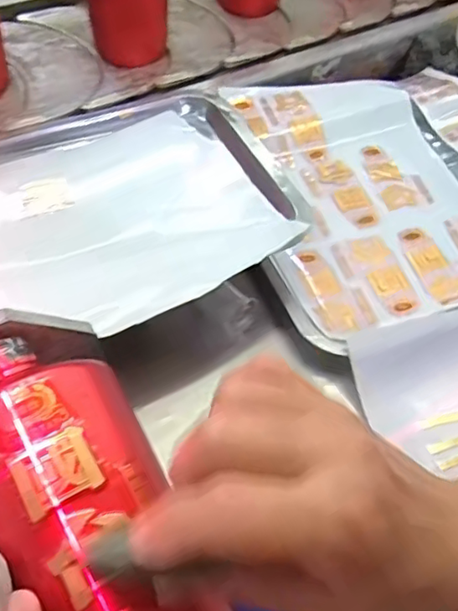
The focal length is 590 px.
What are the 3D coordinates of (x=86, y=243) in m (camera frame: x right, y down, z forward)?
(-0.099, -0.044, 0.418)

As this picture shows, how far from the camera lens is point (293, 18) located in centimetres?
67.0

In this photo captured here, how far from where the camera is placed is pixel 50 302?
0.378 m

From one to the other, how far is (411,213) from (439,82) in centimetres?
19.7

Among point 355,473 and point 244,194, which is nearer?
point 355,473

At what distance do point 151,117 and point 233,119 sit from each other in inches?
2.71

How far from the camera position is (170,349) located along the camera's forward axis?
1.472 feet

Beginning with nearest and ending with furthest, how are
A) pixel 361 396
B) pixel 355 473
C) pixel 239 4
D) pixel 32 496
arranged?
pixel 355 473 → pixel 32 496 → pixel 361 396 → pixel 239 4

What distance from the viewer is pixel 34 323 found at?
0.303m

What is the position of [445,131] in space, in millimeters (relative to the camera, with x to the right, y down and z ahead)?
(221, -178, 596)

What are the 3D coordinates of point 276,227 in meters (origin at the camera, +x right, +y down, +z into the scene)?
(0.034, -0.055, 0.415)

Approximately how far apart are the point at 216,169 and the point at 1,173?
0.164 metres

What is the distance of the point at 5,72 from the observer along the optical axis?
1.829 feet

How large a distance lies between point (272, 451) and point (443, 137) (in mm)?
494

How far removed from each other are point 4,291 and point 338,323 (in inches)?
9.16

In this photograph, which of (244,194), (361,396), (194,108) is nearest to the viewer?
(361,396)

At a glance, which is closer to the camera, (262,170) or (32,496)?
(32,496)

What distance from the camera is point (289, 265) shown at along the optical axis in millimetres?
460

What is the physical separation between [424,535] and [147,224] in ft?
0.977

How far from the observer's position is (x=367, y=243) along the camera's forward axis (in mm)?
497

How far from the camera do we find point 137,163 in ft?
1.549

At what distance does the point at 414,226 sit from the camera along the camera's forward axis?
0.503m

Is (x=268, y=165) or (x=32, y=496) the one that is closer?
(x=32, y=496)
